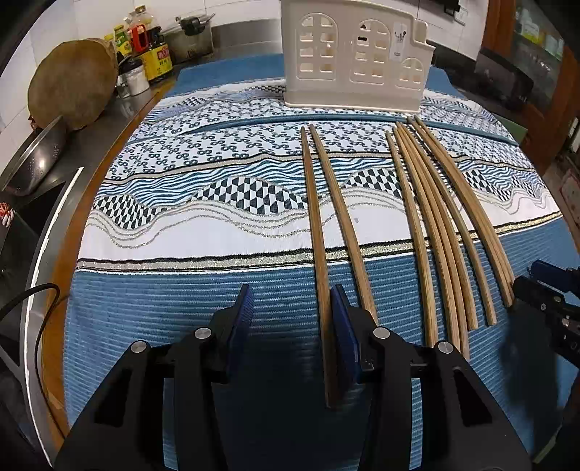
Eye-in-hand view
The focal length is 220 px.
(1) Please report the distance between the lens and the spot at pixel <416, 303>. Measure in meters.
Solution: 0.120 m
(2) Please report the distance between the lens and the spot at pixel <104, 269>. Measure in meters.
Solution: 0.133 m
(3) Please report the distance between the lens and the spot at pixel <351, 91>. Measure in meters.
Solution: 0.222 m
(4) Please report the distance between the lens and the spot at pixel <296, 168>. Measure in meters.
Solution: 0.184 m
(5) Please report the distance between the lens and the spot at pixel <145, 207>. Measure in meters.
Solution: 0.163 m
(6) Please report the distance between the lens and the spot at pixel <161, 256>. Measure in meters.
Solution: 0.141 m
